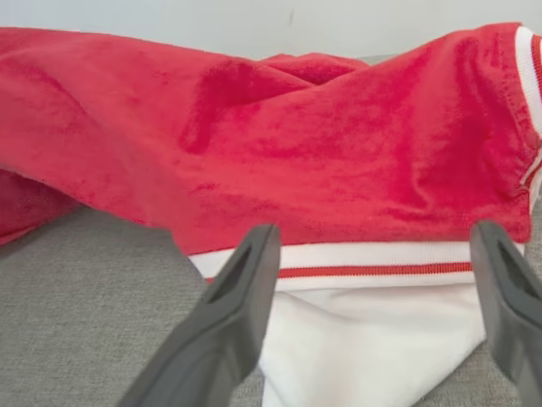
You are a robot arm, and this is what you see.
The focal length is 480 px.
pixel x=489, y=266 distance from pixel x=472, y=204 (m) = 0.10
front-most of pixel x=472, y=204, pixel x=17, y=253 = pixel x=472, y=204
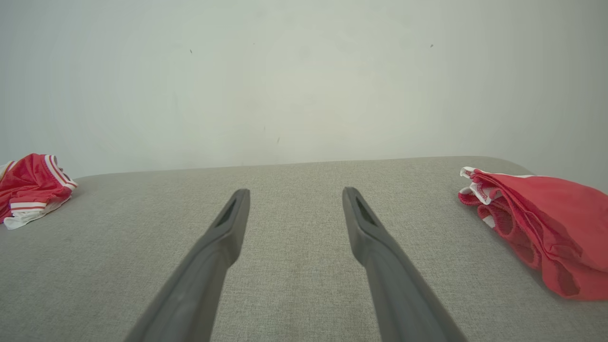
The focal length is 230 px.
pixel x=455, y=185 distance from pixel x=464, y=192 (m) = 0.06
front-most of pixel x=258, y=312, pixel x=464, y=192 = pixel x=258, y=312
